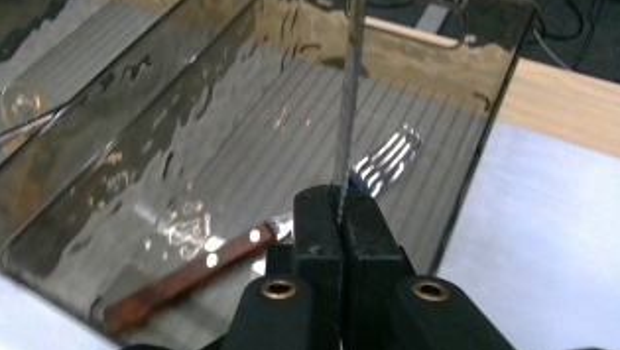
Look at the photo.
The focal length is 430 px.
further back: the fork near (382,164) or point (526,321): the fork near (382,164)
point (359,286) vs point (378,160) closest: point (359,286)
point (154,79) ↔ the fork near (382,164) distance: 15.2 cm
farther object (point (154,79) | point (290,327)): point (154,79)
